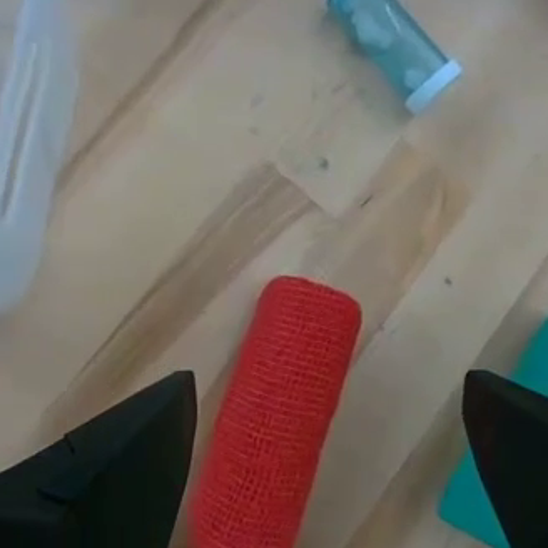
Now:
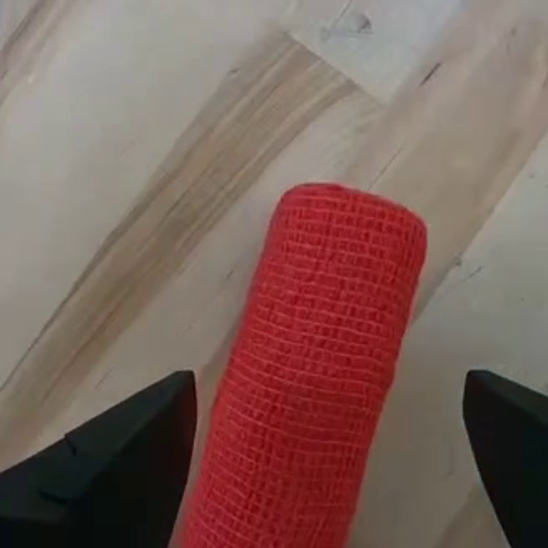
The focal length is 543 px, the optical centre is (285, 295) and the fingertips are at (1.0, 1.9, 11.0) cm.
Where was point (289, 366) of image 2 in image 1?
[272, 395]
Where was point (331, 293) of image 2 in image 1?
[301, 349]
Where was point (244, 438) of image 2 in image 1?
[239, 441]
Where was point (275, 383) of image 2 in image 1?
[262, 405]
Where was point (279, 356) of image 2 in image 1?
[266, 389]
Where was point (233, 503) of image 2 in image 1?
[231, 484]
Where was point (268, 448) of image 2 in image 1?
[255, 447]
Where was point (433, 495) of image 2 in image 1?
[363, 486]
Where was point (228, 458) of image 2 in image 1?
[227, 454]
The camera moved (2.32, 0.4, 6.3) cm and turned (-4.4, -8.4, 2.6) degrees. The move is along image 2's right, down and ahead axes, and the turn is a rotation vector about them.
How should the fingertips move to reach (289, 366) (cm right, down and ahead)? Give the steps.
Same point in image 1: (272, 395)
Lens distortion: small
Corrected for the turn = (272, 395) rotated by (4.4, 8.4, -2.6) degrees = (355, 352)
Disparity in x = 355 - 289 = 66 px
Pixels from centre = 355 - 285 = 70 px
Depth = (focal length × move right - pixels from centre × move ahead) / disparity = (543 × 2.32 - 70 × 6.3) / 66 = (1259.76 - 441) / 66 = 818.76 / 66 = 12.4 cm
Right of the camera = (x - centre x) × depth / focal length = (289 - 285) × 12.4 / 543 = 0.1 cm
Down from the camera = (y - centre y) × depth / focal length = (366 - 295) × 12.4 / 543 = 1.6 cm
Offset = (right, down, depth) - fingertips = (0.1, 1.6, 12.4) - (1.0, 1.9, 11.0) = (-0.9, -0.3, 1.4) cm
Between the fingers? maybe
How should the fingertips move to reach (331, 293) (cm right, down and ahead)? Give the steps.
Same point in image 1: (301, 349)
Lens distortion: small
Corrected for the turn = (301, 349) rotated by (4.4, 8.4, -2.6) degrees = (383, 305)
Disparity in x = 383 - 331 = 52 px
Pixels from centre = 383 - 285 = 98 px
Depth = (focal length × move right - pixels from centre × move ahead) / disparity = (543 × 2.32 - 98 × 6.3) / 52 = (1259.76 - 617.4) / 52 = 642.36 / 52 = 12.4 cm
Right of the camera = (x - centre x) × depth / focal length = (331 - 285) × 12.4 / 543 = 1.1 cm
Down from the camera = (y - centre y) × depth / focal length = (293 - 295) × 12.4 / 543 = 0.0 cm
Offset = (right, down, depth) - fingertips = (1.1, 0.0, 12.4) - (1.0, 1.9, 11.0) = (0.1, -1.9, 1.4) cm
Between the fingers? no
